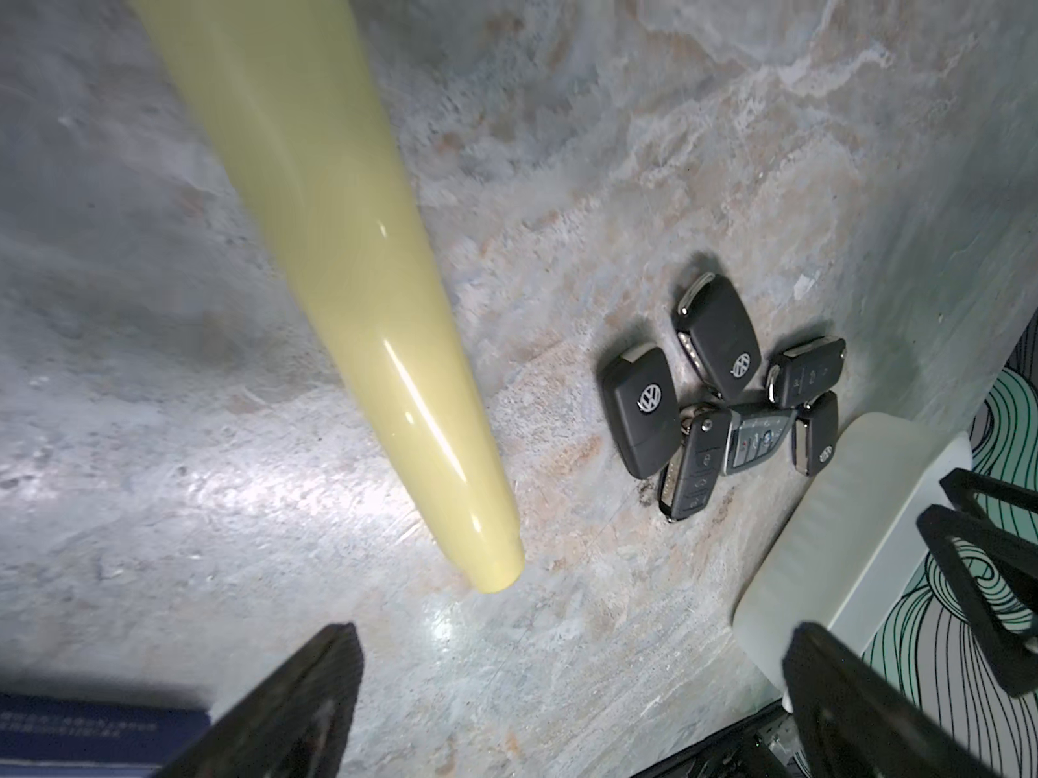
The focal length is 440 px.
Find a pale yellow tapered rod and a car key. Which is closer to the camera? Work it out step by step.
Pale yellow tapered rod: at (267, 66), depth ≈ 7.8 cm
Car key: at (691, 474), depth ≈ 23.2 cm
Compare the depths: 7.8 < 23.2
Answer: pale yellow tapered rod
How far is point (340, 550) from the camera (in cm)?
15.4
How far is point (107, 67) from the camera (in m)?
0.09
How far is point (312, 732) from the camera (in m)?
0.08
